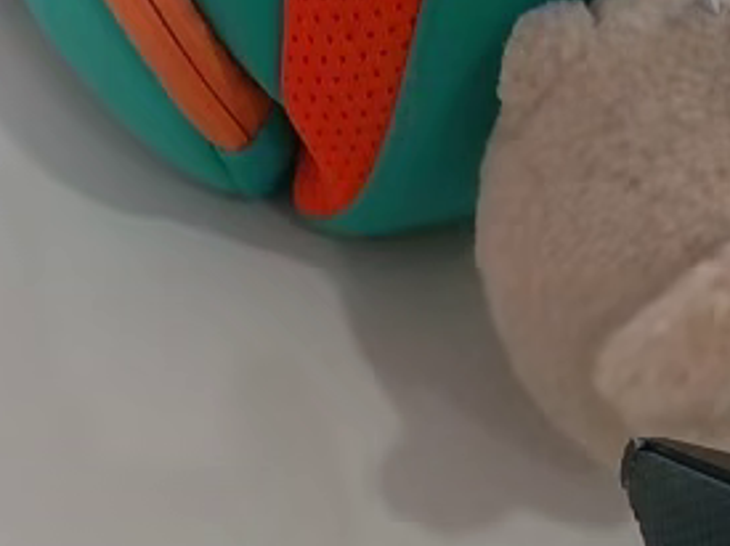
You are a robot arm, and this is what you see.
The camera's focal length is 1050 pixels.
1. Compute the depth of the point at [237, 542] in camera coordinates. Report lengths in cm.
18.0
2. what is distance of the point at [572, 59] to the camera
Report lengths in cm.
16.2
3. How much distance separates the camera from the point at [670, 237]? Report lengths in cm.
14.6
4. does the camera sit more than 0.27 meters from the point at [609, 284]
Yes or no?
No
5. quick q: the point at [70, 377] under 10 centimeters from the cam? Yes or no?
No
